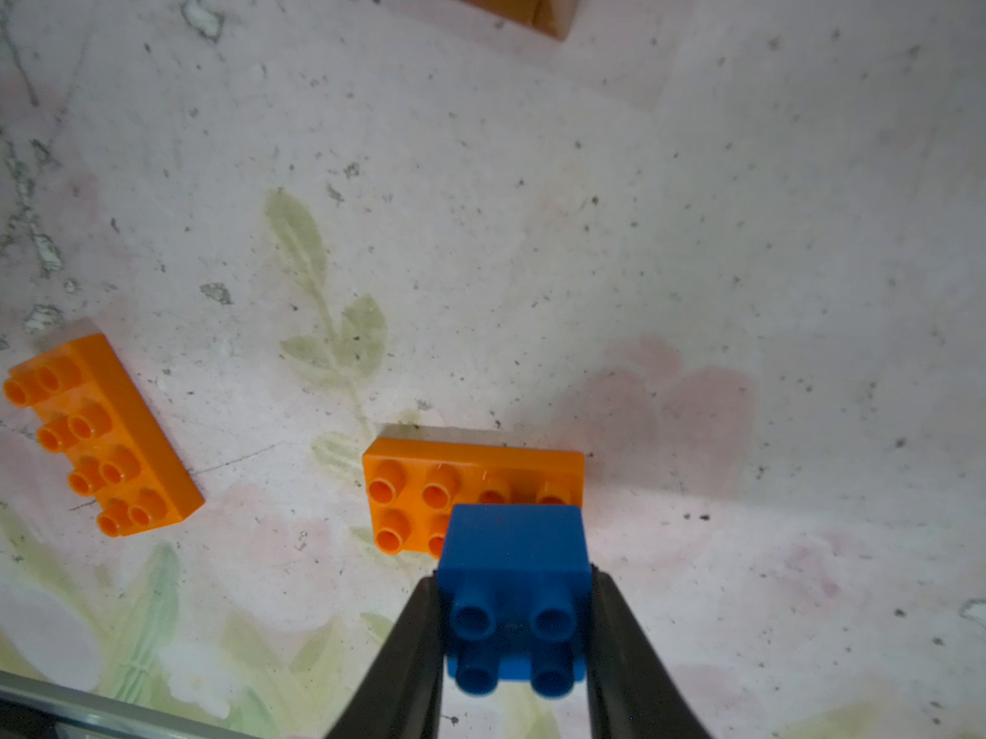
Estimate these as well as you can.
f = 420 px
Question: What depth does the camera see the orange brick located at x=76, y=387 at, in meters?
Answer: I'd say 0.131 meters.

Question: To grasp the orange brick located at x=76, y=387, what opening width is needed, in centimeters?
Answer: I'd estimate 3.3 centimeters.

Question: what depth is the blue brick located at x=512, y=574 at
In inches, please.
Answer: Maybe 3.3 inches.

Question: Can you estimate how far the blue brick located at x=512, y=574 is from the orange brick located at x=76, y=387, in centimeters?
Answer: Approximately 14.9 centimeters.

